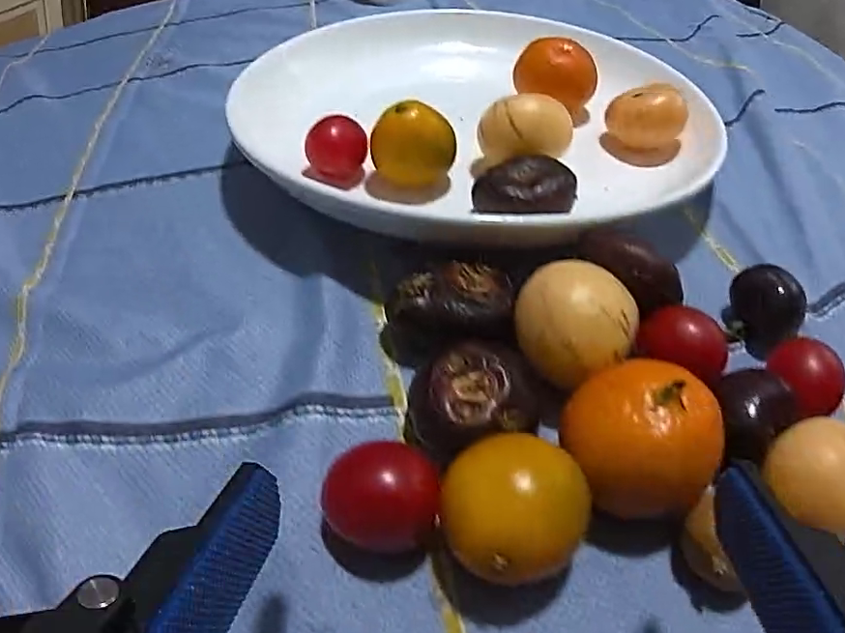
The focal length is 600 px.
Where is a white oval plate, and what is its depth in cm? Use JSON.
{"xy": [452, 61], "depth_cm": 36.5}
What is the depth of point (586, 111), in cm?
33.5
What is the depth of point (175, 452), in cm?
16.2
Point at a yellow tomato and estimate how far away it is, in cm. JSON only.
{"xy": [415, 139], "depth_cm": 23.8}
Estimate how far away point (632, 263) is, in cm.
19.6
